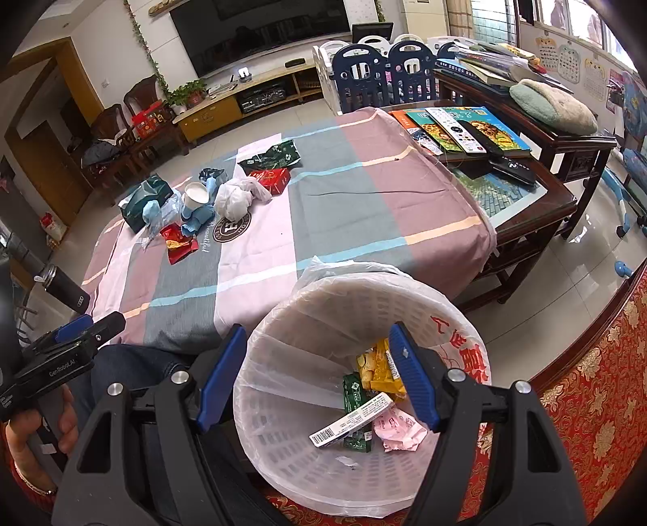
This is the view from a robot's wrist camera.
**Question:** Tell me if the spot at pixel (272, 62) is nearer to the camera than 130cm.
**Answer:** no

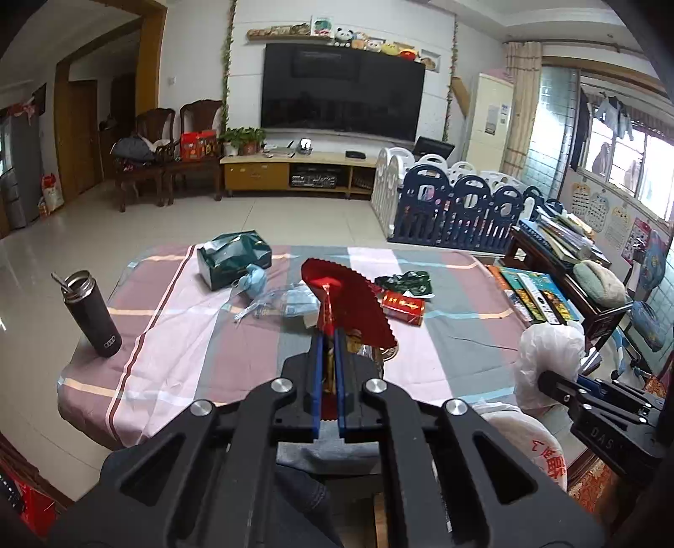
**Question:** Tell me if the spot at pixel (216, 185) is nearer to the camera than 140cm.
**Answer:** no

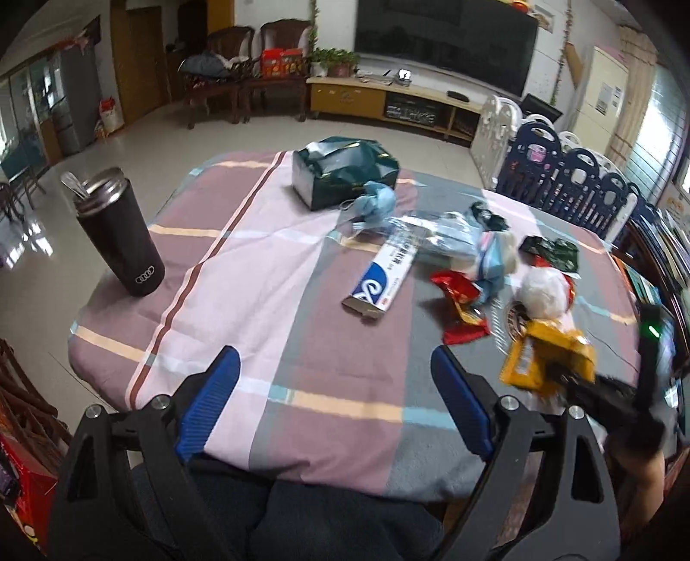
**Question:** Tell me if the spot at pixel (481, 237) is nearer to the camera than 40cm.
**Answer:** yes

